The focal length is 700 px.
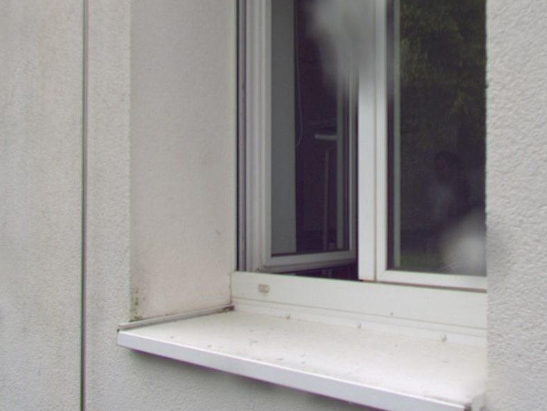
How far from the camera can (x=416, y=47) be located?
1819 mm

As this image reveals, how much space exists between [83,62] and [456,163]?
1.25 m

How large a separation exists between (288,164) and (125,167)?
55 centimetres

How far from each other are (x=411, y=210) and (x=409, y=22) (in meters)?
0.48

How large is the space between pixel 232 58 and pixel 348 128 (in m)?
0.59

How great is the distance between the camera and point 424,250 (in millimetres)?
3765

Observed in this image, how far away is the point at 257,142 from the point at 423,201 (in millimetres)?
682

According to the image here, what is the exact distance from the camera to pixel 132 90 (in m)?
2.15

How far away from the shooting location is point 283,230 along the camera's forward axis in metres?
2.42

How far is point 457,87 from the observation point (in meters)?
1.79

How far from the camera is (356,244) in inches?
108

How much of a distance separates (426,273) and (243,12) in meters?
2.01

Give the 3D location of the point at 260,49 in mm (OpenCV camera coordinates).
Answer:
(-40, -503, 2320)

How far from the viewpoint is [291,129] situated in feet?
8.01

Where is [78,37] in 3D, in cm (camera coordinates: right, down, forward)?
(-64, -54, 232)

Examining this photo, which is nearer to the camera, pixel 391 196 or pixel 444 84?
pixel 444 84

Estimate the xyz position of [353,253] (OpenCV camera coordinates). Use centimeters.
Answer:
(33, 19, 283)

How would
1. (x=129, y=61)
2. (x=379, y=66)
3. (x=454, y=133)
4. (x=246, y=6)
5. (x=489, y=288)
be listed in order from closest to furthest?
(x=454, y=133) → (x=379, y=66) → (x=129, y=61) → (x=246, y=6) → (x=489, y=288)

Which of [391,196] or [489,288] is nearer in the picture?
[391,196]

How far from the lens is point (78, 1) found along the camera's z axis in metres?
1.94

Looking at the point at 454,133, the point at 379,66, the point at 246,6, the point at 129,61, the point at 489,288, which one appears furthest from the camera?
the point at 489,288

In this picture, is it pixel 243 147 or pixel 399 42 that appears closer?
pixel 399 42

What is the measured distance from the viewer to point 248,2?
2.33m
